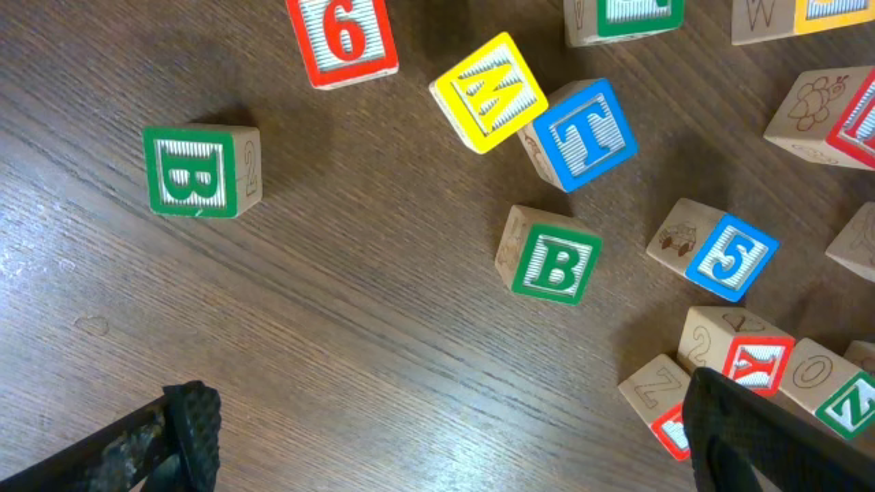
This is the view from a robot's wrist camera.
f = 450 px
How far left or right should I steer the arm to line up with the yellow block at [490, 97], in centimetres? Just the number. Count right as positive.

1.9

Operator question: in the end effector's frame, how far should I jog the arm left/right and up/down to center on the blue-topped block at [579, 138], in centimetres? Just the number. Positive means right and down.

5.1, -3.7

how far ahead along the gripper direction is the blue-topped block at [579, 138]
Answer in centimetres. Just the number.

8.9

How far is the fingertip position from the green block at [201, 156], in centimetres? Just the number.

11.6

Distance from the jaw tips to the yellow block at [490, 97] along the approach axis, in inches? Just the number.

3.5

